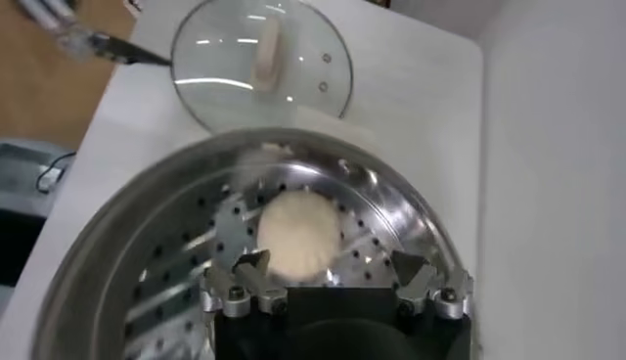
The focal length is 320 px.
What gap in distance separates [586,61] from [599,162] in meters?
0.145

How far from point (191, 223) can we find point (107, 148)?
0.241m

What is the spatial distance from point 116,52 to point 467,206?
508mm

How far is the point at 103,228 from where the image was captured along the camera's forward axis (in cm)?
21.2

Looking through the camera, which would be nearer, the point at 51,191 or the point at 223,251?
the point at 223,251

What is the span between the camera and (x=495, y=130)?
21.44 inches

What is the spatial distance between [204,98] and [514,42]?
1.745 feet

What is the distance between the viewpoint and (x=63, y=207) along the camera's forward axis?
40.1 cm

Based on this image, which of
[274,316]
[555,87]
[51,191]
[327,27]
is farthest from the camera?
[51,191]

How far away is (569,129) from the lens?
408mm

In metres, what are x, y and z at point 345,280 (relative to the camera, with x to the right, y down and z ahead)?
(0.027, 0.092, 0.298)

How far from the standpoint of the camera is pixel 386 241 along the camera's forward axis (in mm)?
304

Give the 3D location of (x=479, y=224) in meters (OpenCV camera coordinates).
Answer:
(0.264, 0.070, 0.516)

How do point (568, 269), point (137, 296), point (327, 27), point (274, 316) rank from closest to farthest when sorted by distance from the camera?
point (274, 316), point (137, 296), point (568, 269), point (327, 27)

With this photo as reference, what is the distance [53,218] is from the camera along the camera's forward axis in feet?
1.295

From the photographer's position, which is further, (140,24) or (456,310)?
(140,24)

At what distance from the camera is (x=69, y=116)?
1.116 metres

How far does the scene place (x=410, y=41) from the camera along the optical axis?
58.2 cm

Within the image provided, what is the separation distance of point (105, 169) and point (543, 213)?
57.9cm

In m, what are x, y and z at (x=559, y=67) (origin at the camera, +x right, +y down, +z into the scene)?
(0.343, -0.160, 0.447)

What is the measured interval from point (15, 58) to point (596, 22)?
5.353ft

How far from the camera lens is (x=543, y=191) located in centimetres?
42.2

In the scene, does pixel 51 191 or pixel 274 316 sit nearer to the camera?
pixel 274 316
